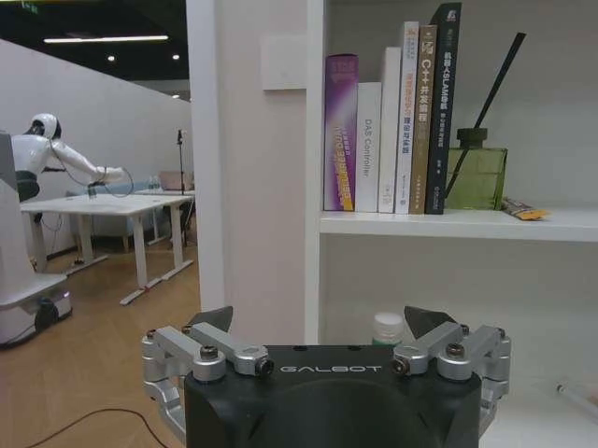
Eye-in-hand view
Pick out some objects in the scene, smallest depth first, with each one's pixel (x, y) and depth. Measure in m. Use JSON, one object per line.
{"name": "black book", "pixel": [447, 18], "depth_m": 0.439}
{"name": "white book", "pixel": [409, 32], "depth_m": 0.447}
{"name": "brown book", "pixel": [427, 45], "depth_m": 0.448}
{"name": "white book", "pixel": [391, 65], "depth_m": 0.457}
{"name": "white book", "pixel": [369, 94], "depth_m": 0.473}
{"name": "purple box", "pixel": [341, 85], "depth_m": 0.475}
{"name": "yellow snack packet", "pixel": [519, 210], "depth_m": 0.477}
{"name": "white capped bottle", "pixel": [388, 327], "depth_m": 0.493}
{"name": "green glass bottle", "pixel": [478, 185], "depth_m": 0.530}
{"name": "white box", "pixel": [283, 57], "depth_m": 0.648}
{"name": "white robot", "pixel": [31, 301], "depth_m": 2.292}
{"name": "white table", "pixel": [133, 206], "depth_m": 3.001}
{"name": "white table", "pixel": [160, 191], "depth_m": 4.165}
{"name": "black tripod", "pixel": [188, 209], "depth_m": 4.321}

